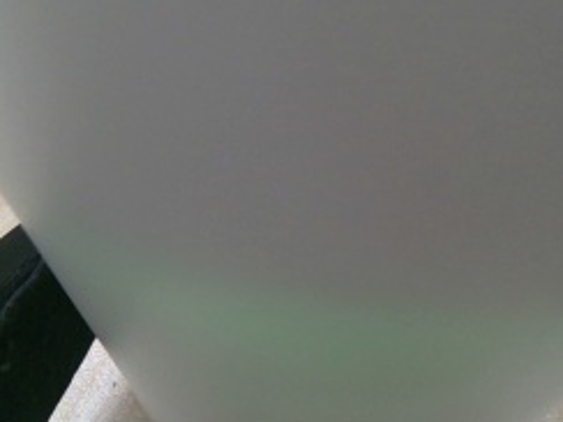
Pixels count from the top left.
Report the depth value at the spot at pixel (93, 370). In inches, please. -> 5 inches
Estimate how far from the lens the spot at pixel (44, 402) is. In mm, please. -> 77 millimeters
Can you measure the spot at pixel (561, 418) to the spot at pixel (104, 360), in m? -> 0.11 meters
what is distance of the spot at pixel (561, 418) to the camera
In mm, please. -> 111 millimeters
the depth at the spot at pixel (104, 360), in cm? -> 12 centimeters
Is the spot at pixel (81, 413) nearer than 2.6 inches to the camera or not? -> no
